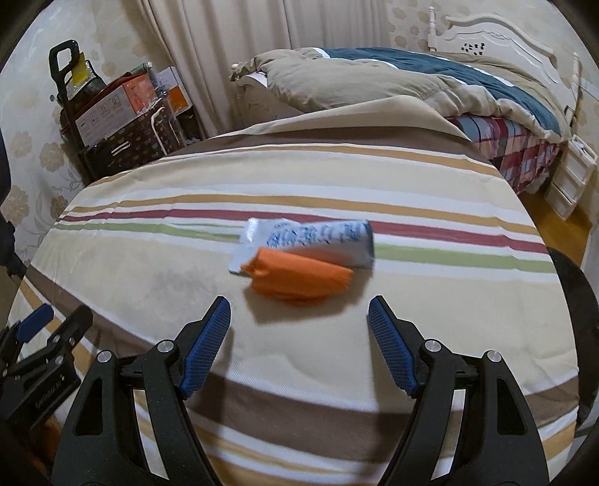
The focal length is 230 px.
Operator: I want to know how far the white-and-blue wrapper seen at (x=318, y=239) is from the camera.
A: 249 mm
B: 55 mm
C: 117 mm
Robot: C: 117 mm
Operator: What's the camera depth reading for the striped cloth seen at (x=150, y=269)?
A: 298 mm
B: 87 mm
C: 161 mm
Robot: C: 161 mm
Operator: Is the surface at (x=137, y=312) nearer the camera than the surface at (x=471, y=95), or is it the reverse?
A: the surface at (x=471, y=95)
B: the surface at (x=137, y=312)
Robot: B: the surface at (x=137, y=312)
